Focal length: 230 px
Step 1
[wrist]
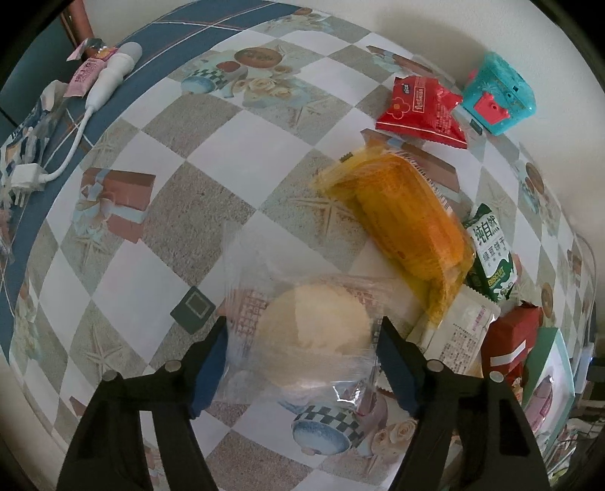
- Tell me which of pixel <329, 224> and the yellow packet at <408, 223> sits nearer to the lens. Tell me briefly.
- That's the yellow packet at <408, 223>.
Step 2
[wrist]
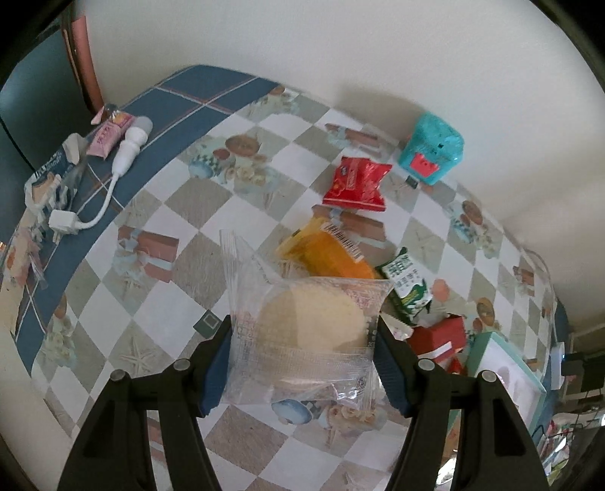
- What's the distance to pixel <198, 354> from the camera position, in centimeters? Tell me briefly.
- I'd estimate 7.9 centimeters.
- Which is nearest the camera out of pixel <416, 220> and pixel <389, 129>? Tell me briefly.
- Pixel <416, 220> is nearer.
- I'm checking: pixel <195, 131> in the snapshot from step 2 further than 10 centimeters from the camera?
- yes
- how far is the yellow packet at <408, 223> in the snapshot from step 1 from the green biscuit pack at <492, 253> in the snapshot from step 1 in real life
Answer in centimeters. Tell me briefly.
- 8.7 centimeters
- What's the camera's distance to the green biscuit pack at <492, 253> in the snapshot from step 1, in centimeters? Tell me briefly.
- It's about 12.5 centimeters away.
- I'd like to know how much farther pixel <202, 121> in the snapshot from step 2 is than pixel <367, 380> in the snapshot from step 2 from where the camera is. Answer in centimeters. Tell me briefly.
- Pixel <202, 121> in the snapshot from step 2 is farther by 20.1 centimeters.
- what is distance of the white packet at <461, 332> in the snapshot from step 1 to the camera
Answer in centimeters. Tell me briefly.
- Depth: 11.5 centimeters.
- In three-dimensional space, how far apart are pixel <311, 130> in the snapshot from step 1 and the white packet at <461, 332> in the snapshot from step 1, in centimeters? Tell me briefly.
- Just about 17.2 centimeters.
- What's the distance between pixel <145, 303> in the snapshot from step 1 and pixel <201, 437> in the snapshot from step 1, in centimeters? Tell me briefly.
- 9.4 centimeters
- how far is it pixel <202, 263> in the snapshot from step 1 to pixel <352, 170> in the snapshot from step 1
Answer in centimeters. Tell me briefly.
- That's roughly 9.8 centimeters.
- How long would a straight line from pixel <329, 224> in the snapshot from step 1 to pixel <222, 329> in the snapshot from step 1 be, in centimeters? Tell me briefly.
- It comes to 8.6 centimeters.
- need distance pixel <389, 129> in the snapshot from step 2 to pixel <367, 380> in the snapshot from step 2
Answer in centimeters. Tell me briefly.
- ~40.0 centimeters
